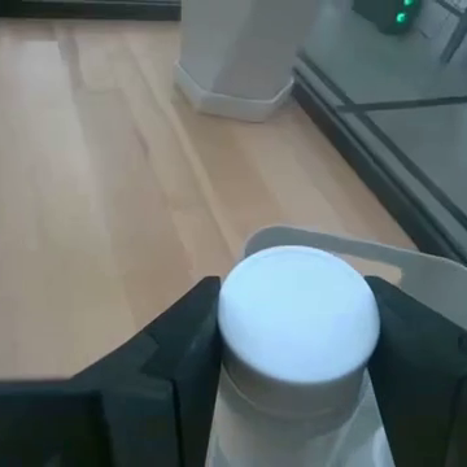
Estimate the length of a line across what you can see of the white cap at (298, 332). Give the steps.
Actual span ~ 3.9 cm
Opposite edges: (298, 247), (298, 415)
Span in the image = 415 - 247 = 168 px
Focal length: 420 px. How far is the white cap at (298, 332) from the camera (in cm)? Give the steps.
Depth = focal length * actual span / span in the image = 420 * 3.9 / 168 = 9.8 cm
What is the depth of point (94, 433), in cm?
3.7
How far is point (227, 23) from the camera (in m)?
0.369
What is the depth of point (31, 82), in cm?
41.7
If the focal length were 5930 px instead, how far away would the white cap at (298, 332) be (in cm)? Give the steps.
Depth = focal length * actual span / span in the image = 5930 * 3.9 / 168 = 137.7 cm
